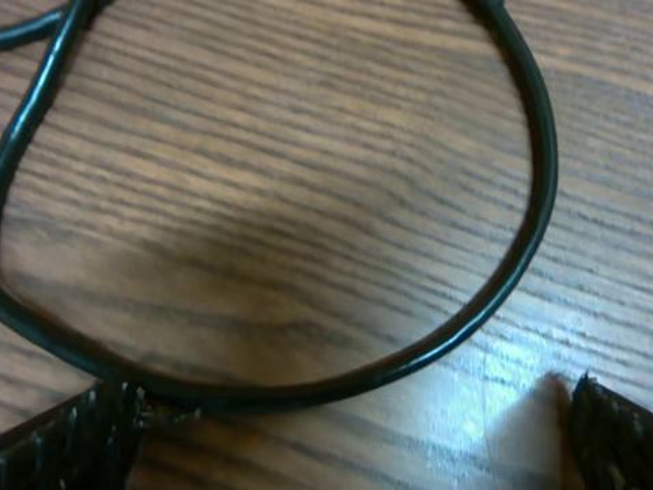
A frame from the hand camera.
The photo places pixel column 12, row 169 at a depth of 126 mm.
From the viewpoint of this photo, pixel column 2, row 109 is 132 mm away.
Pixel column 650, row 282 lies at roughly 103 mm from the camera.
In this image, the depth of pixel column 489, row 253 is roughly 109 mm.
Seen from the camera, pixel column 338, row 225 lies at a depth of 114 mm.
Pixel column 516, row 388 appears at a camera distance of 100 mm.
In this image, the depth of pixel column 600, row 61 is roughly 119 mm.
